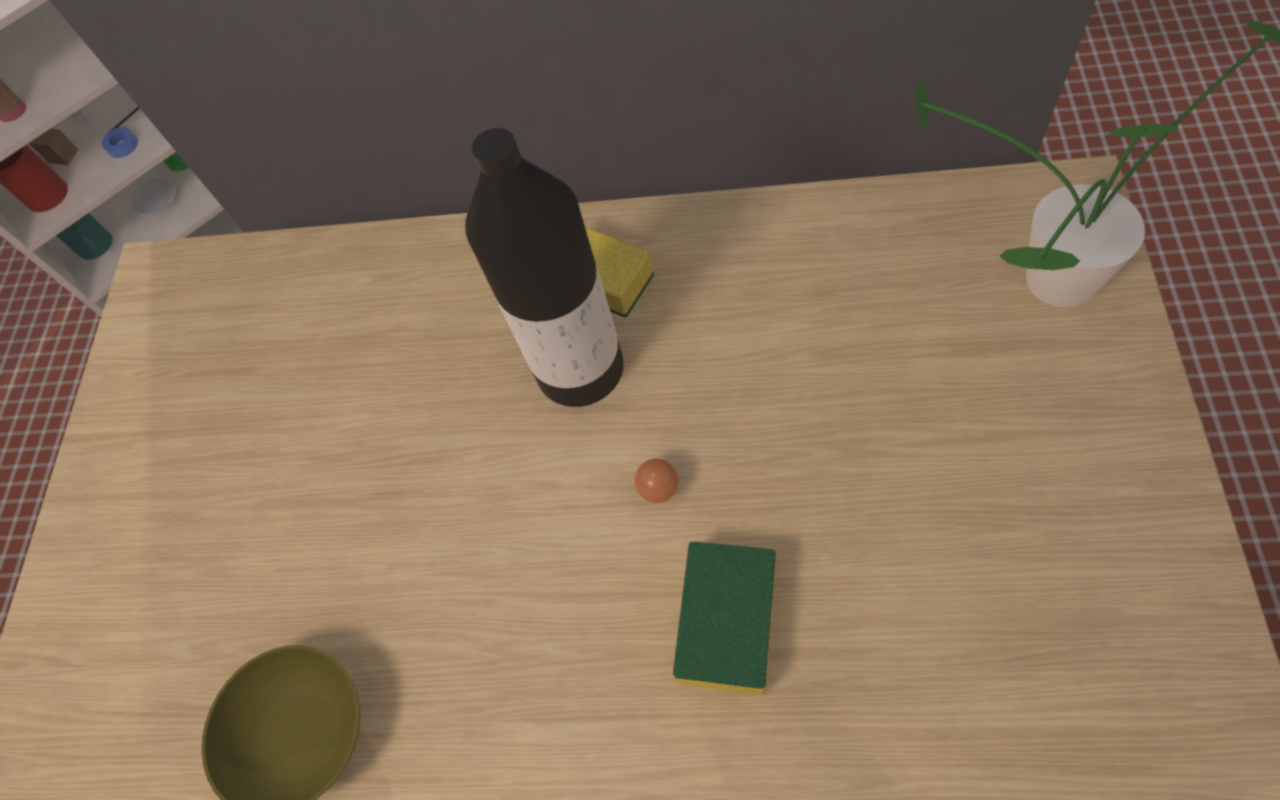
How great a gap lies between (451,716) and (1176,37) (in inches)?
83.38

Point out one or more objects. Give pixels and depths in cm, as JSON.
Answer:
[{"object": "sponge", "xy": [725, 618], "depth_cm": 71.9}, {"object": "bottle", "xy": [543, 273], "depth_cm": 67.3}]

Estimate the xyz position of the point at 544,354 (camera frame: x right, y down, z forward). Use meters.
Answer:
(-0.082, -0.039, 0.777)

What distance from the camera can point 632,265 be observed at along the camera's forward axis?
0.883 meters

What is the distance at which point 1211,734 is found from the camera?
671 millimetres

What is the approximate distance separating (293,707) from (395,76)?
2.306 feet

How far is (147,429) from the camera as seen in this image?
3.006ft

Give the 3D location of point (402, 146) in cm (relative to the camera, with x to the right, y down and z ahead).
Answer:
(-30.5, -32.6, 115.9)

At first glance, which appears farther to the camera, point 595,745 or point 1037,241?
point 1037,241

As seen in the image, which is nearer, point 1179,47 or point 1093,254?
point 1093,254

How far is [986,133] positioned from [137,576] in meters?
1.082

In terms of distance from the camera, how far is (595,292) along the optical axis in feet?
2.440

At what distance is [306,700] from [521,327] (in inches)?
14.40

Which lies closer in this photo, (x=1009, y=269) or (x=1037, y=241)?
(x=1037, y=241)

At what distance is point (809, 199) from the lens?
941mm

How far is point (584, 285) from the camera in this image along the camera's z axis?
2.358 feet

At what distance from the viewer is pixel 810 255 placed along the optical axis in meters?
0.909

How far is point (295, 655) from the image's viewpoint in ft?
2.492
